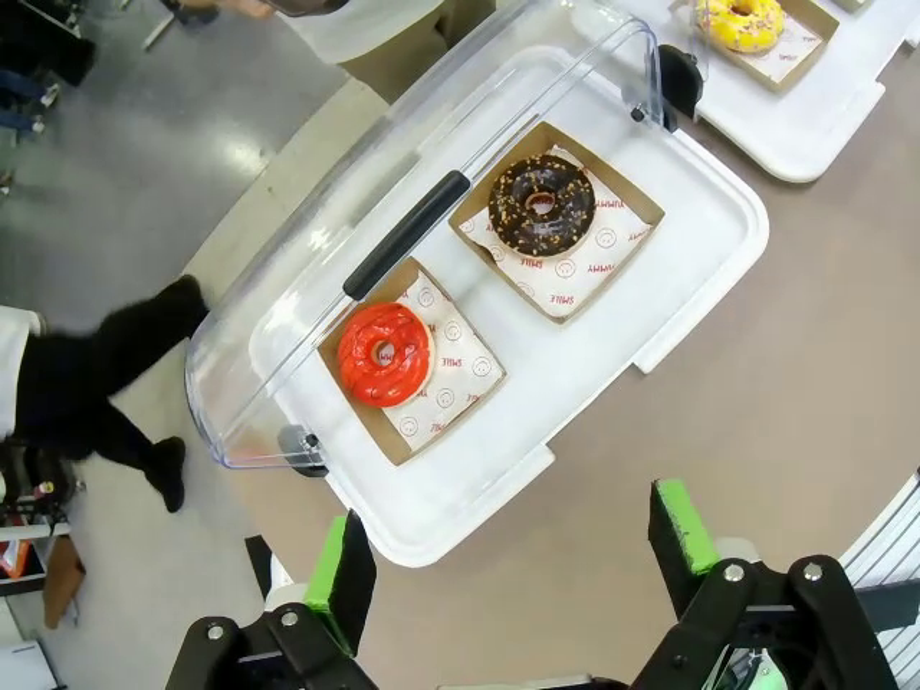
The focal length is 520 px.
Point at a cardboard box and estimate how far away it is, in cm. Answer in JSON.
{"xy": [378, 424], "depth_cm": 46.7}
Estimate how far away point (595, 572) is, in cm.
41.2
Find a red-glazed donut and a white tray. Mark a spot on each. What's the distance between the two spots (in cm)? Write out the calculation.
Red-glazed donut: pixel (378, 384), depth ≈ 45.7 cm
White tray: pixel (423, 506), depth ≈ 45.4 cm
Gap in the image plane ≈ 11.7 cm
Depth gap = 45.7 − 45.4 = 0.3 cm
Total distance = √(gap in the image plane² + depth gap²) = √(11.7² + 0.3²) = 11.7 cm
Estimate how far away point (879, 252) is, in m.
0.35
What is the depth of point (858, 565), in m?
0.44
